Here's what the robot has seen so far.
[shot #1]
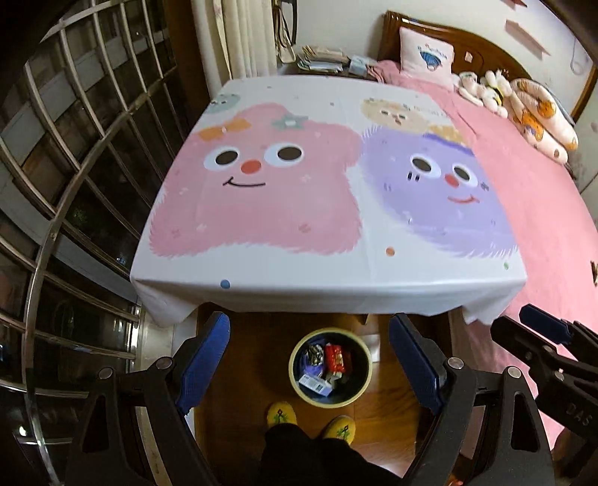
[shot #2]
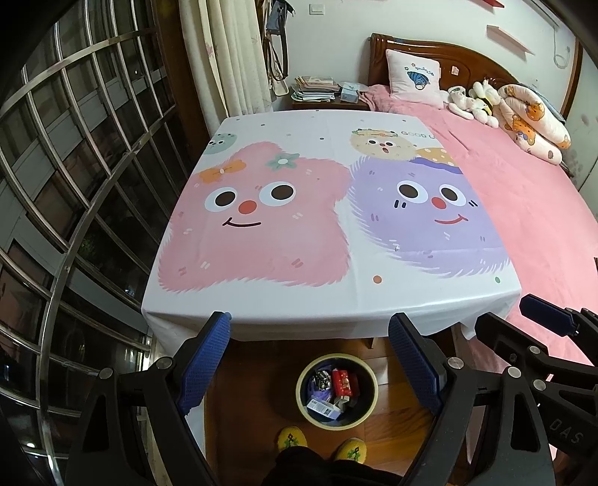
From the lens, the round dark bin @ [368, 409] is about 498 mm away.
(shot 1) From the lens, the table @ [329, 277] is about 287 mm away.
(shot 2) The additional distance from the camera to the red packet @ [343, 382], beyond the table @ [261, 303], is 312 mm.
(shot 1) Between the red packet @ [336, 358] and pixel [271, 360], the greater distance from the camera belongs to pixel [271, 360].
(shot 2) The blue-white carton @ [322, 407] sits 571 mm from the camera.
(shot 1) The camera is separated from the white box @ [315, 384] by 606 mm.
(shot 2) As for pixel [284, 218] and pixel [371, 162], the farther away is pixel [371, 162].
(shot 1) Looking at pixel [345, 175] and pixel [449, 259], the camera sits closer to pixel [449, 259].
